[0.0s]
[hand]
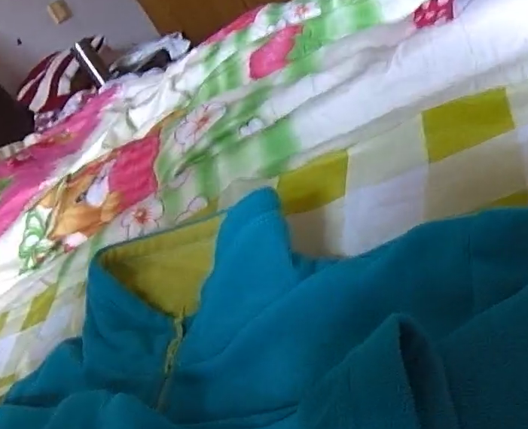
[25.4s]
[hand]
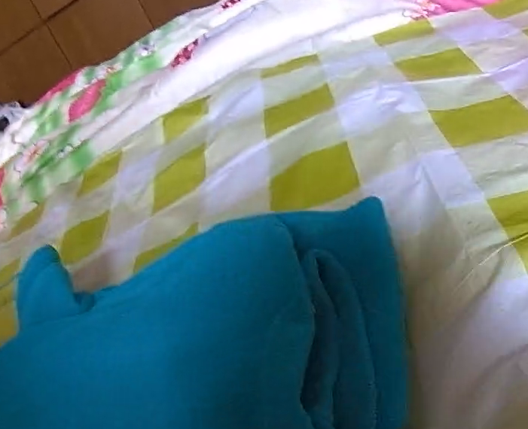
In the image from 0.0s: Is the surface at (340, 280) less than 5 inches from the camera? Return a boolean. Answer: false
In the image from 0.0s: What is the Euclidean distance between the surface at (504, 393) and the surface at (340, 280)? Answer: about 4.6 inches
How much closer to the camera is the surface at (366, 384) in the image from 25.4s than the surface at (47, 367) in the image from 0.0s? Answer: 8.6 inches
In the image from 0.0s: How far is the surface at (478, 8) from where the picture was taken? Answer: about 15.0 inches
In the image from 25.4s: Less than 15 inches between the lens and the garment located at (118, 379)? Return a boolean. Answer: true
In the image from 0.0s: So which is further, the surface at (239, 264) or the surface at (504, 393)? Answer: the surface at (239, 264)
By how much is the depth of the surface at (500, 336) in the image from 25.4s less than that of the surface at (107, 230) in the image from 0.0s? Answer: 14.3 inches
